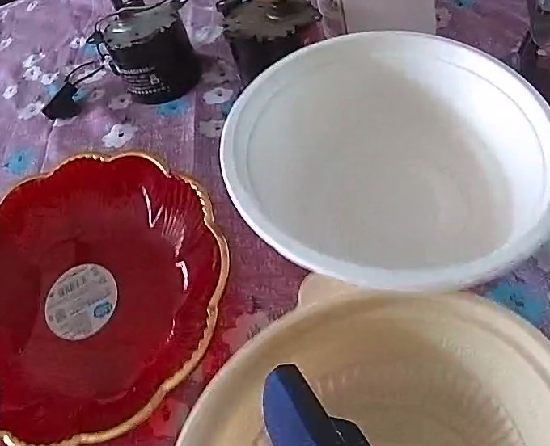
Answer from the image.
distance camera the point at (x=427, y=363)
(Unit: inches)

7.0 inches

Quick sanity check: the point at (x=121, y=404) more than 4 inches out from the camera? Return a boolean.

True

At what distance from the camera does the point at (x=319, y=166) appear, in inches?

9.9 inches

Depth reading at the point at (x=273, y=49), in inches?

11.0 inches

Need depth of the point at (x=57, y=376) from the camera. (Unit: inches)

8.6 inches

